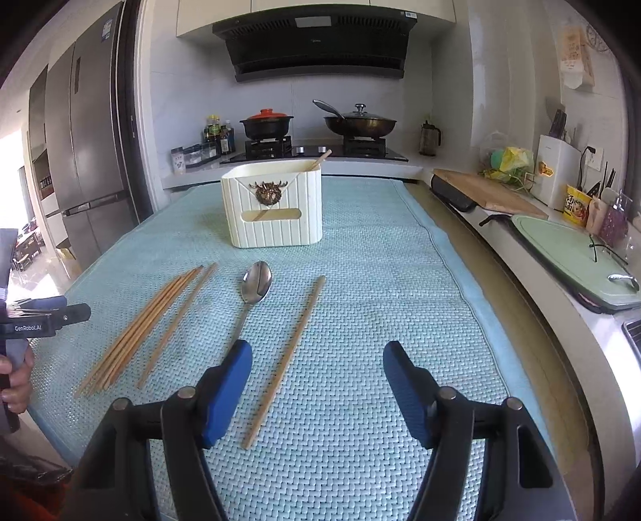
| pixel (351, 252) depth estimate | 0.391 m |
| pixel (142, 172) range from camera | 0.739 m |
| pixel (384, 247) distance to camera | 0.403 m |
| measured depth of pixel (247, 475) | 0.133 m |
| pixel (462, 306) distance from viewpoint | 0.276 m |
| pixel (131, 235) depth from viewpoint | 0.500 m |
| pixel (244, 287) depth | 0.304 m |
